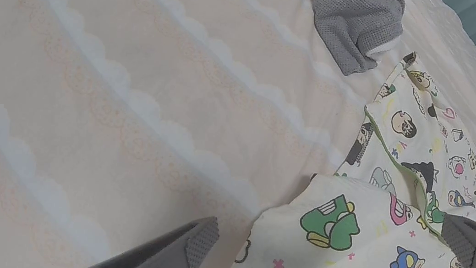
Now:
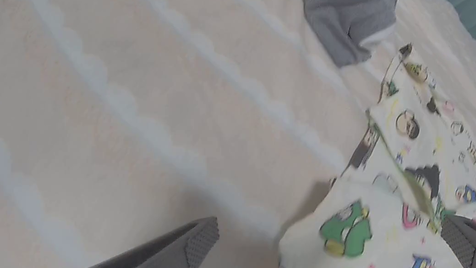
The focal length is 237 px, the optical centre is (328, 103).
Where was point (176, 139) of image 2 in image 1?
[197, 143]
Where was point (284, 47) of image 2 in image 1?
[296, 56]
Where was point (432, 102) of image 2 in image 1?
[432, 107]
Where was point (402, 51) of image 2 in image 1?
[406, 59]
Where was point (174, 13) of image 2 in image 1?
[193, 21]
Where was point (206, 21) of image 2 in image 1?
[223, 30]
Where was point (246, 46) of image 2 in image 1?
[261, 54]
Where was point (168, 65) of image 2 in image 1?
[189, 72]
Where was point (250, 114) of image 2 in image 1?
[265, 121]
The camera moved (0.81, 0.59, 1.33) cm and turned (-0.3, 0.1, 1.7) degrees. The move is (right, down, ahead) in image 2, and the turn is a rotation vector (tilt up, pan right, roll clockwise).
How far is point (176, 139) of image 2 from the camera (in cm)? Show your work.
Match in image 1: (197, 143)
Lens distortion: too large to triangulate
Estimated depth ≈ 12.9 cm
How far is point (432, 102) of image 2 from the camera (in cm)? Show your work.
Match in image 1: (432, 107)
Lens distortion: too large to triangulate
Estimated depth ≈ 34.4 cm
